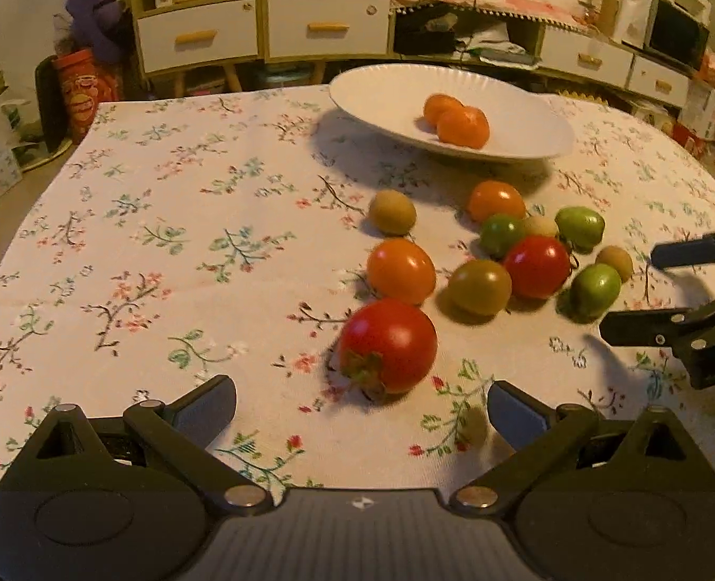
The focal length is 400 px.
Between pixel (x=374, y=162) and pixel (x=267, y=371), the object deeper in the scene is pixel (x=374, y=162).
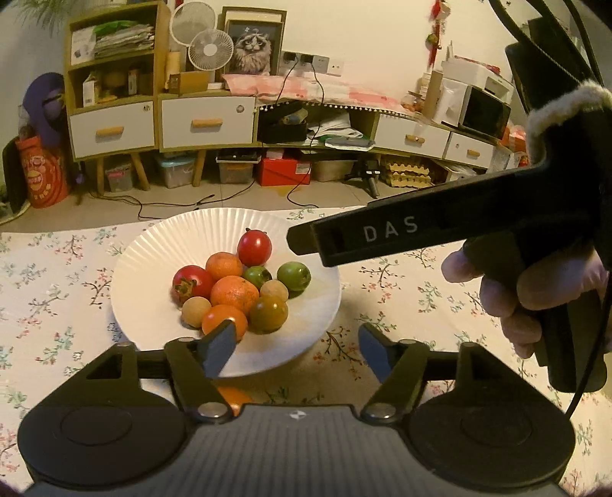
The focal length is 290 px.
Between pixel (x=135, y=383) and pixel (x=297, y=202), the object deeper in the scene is pixel (x=297, y=202).
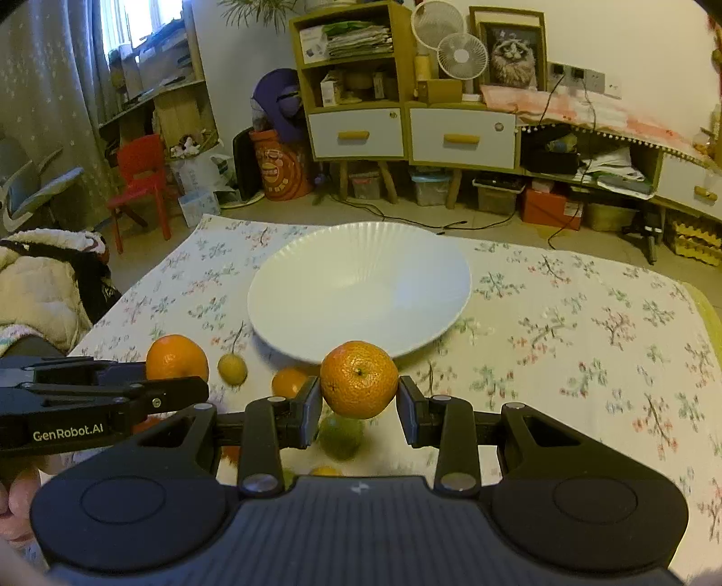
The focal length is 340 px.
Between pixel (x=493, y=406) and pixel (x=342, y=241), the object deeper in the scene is pixel (x=342, y=241).
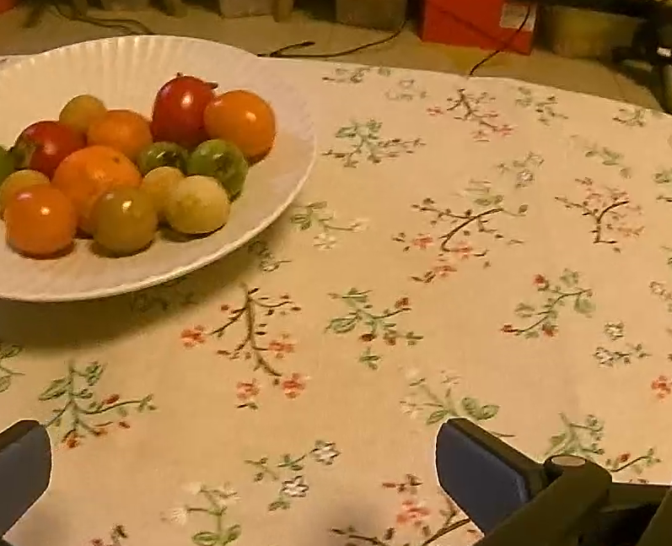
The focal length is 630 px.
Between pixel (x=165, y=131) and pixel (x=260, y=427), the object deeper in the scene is pixel (x=165, y=131).
